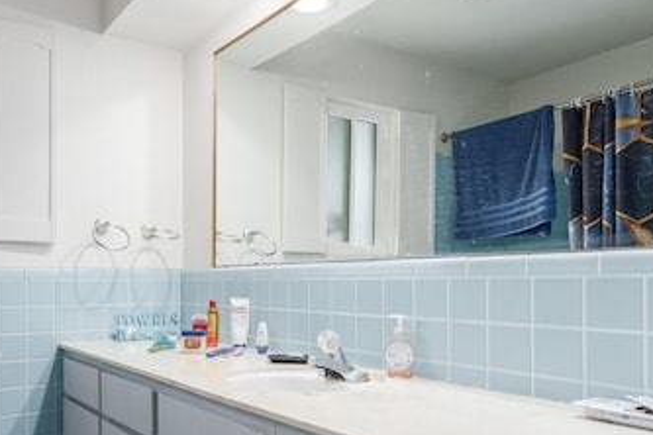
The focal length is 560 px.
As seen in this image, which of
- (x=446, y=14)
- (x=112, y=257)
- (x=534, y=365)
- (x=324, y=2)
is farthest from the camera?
(x=112, y=257)

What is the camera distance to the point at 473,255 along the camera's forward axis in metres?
1.58

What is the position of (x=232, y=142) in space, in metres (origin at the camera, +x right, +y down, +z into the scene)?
(-0.41, -0.32, 2.42)

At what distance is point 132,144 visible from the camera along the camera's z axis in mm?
2549

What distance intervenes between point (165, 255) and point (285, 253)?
743 mm

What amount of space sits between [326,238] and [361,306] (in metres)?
0.30

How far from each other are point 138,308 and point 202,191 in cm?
62

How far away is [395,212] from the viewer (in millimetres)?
1797

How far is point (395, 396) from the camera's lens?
4.45 feet

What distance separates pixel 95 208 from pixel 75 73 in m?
0.60

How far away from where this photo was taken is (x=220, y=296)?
2.40m

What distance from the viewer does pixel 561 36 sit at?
149 cm

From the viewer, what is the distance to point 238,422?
1222 millimetres

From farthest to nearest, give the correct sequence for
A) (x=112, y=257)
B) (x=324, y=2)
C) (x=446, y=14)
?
(x=112, y=257)
(x=324, y=2)
(x=446, y=14)

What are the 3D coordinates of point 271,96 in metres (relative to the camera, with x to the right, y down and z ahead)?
(-0.23, -0.47, 2.30)

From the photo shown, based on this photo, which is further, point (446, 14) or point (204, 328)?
point (204, 328)

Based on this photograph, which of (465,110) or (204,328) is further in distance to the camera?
(204,328)

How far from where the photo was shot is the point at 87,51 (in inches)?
96.5

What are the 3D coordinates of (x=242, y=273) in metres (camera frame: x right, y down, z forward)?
(-0.36, 0.23, 2.31)

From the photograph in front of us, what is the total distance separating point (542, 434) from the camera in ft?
3.45

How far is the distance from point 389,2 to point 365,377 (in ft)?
3.67

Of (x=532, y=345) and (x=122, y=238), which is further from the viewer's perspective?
(x=122, y=238)

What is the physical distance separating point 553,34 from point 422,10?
405 mm
